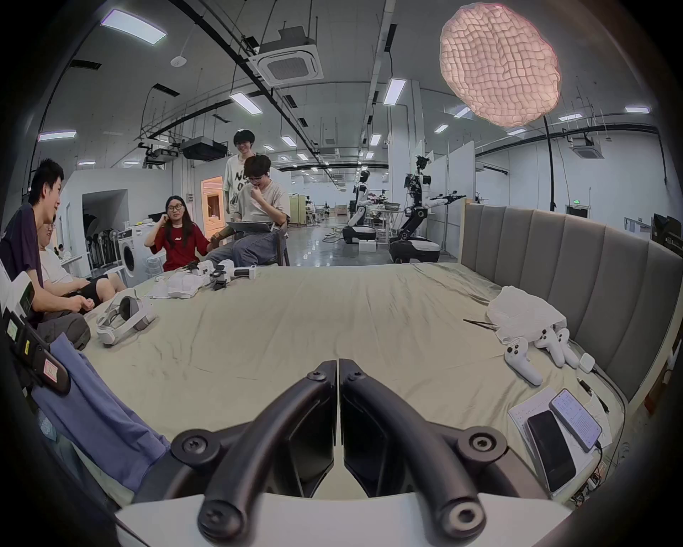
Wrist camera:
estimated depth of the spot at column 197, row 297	2.3ft
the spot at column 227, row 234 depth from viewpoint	5.0ft
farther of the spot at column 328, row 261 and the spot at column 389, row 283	the spot at column 328, row 261
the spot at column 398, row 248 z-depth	8.6ft
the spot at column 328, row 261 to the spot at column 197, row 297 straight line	8.1ft
